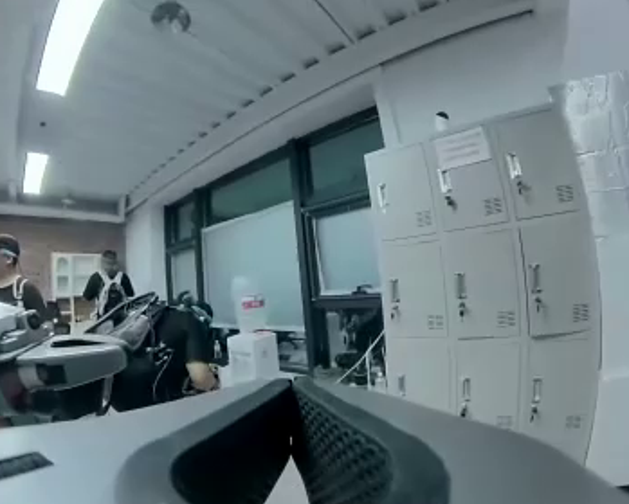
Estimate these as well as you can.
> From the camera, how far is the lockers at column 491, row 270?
~97.7 cm
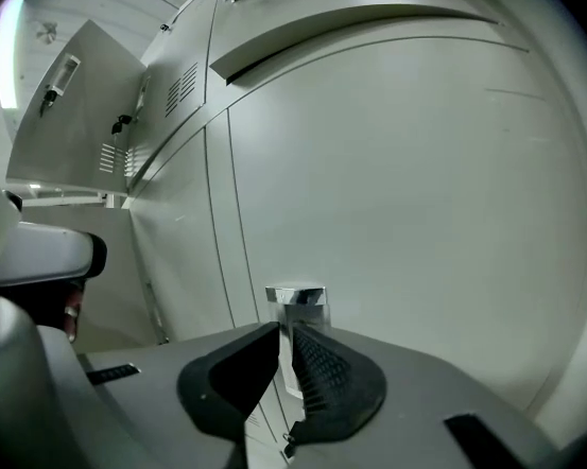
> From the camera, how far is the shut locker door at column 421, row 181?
~6.7 cm
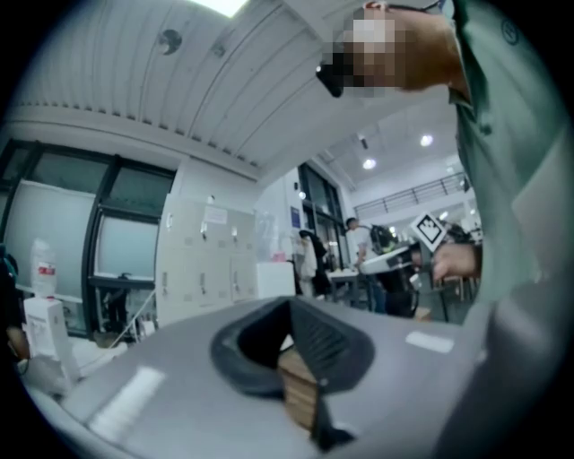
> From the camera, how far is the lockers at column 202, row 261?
~97.7 cm
